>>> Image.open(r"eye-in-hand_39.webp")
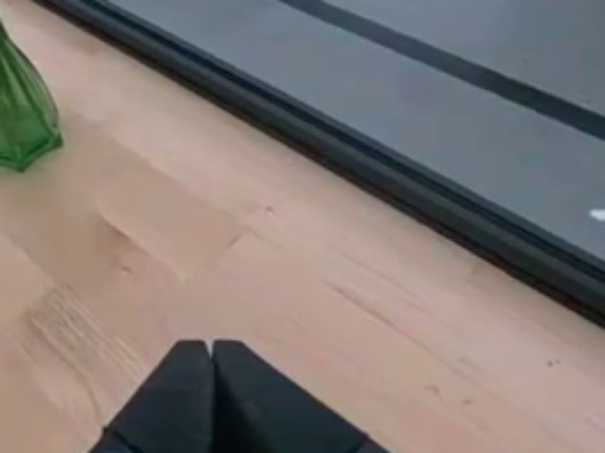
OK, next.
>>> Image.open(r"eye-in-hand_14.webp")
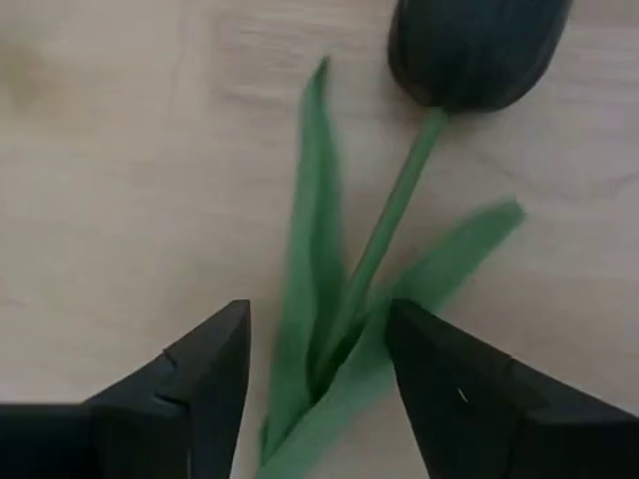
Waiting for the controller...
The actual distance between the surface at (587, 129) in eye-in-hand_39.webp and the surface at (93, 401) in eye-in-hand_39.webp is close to 5.7 feet.
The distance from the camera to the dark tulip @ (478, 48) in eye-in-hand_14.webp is 0.3 feet.
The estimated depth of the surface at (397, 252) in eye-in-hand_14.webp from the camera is 0.3 feet.
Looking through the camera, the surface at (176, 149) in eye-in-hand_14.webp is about 0.3 feet away.
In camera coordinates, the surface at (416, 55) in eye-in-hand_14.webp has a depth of 0.3 feet.
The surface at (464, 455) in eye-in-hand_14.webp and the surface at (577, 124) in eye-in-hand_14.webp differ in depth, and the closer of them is the surface at (464, 455) in eye-in-hand_14.webp.
